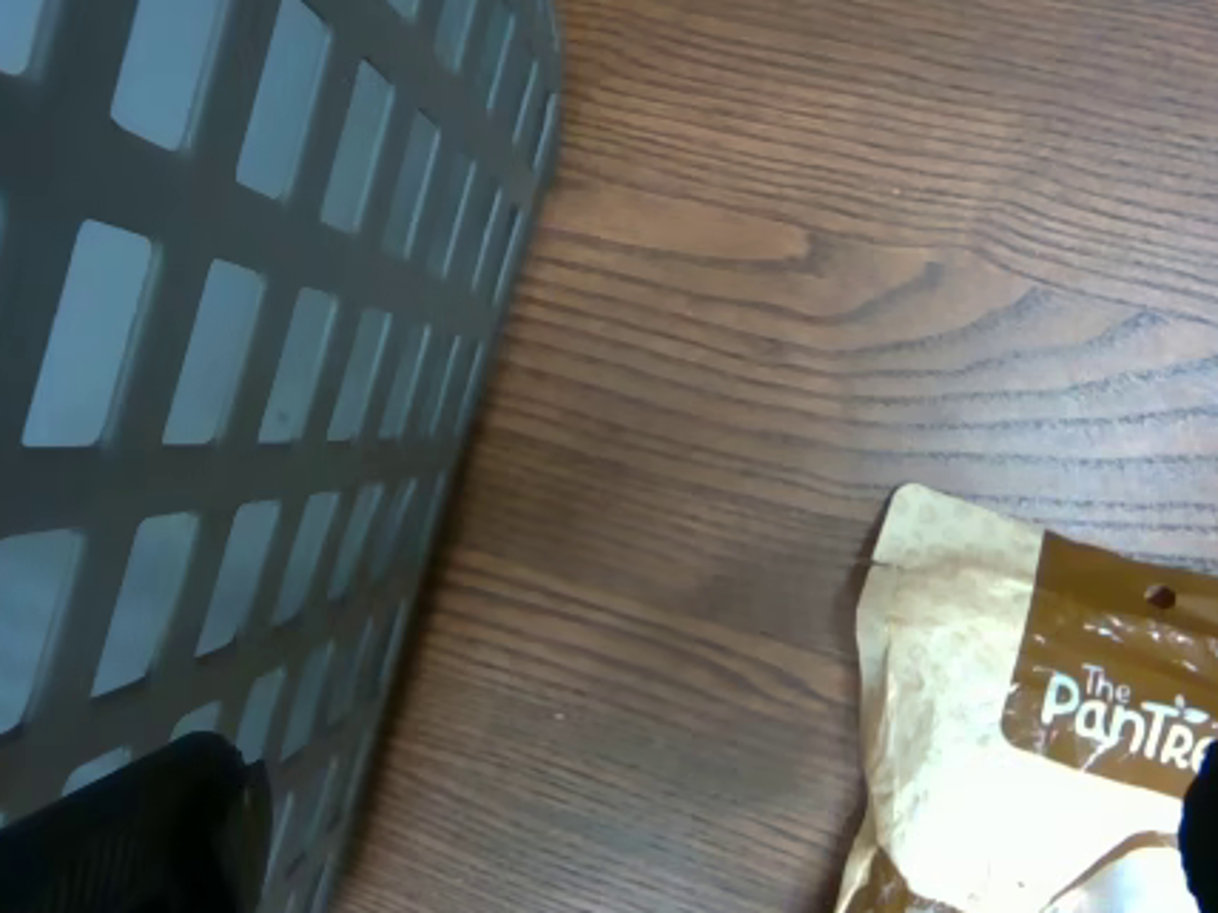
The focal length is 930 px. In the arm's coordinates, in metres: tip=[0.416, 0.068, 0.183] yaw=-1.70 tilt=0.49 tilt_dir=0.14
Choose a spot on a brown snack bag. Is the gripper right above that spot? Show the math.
Brown snack bag: at (1068, 661)
Where the gripper would land: (777, 586)
Error right in the picture ≈ 0.077 m
Error up in the picture ≈ -0.014 m
Picture right, in the arm's axes = (cos(yaw), sin(yaw)) = (cos(-1.70), sin(-1.70)) = (-0.129, -0.992)
Picture up, in the arm's axes = (-sin(yaw), cos(yaw)) = (0.992, -0.129)
Move = error right · picture right + error up · picture up = 0.077 · (-0.129, -0.992) + (-0.014) · (0.992, -0.129) = (-0.024, -0.075) m
Goal = tip + move = (0.416, 0.068) + (-0.024, -0.075) = (0.392, -0.007) m
Length of the move = √((-0.024)² + (-0.075)²) = 0.079 m
Lined up (within 0.02 m)? 0.079 ≥ 0.02, so no
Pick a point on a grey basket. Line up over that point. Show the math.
Grey basket: at (169, 163)
Where the gripper would land: (777, 586)
Error right in the picture ≈ -0.067 m
Error up in the picture ≈ 0.070 m
Picture right, in the arm's axes = (cos(yaw), sin(yaw)) = (cos(-1.70), sin(-1.70)) = (-0.129, -0.992)
Picture up, in the arm's axes = (-sin(yaw), cos(yaw)) = (0.992, -0.129)
Move = error right · picture right + error up · picture up = -0.067 · (-0.129, -0.992) + 0.070 · (0.992, -0.129) = (0.078, 0.057) m
Goal = tip + move = (0.416, 0.068) + (0.078, 0.057) = (0.494, 0.125) m
Length of the move = √(0.078² + 0.057²) = 0.097 m
Already lined up (within 0.02 m)? 0.097 ≥ 0.02, so no
